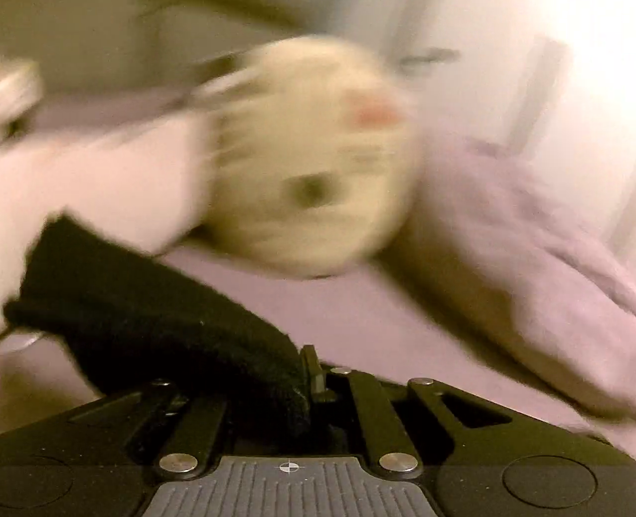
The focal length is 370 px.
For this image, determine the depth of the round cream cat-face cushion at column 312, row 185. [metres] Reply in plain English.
0.415 meters or so.
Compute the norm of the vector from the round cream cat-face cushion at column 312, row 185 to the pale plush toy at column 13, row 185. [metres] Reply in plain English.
Roughly 0.307 meters in a straight line.
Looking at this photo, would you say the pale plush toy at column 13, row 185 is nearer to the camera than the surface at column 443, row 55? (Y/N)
Y
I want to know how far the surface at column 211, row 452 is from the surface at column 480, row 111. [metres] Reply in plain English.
Around 2.175 meters.
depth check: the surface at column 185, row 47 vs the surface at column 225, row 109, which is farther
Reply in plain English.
The surface at column 185, row 47 sits farther back.
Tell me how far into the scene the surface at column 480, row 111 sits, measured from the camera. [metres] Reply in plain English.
Estimated at 1.832 meters.
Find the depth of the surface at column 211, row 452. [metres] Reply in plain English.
The surface at column 211, row 452 sits about 0.063 meters away.
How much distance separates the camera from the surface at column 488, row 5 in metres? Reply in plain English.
Looks like 1.550 meters.
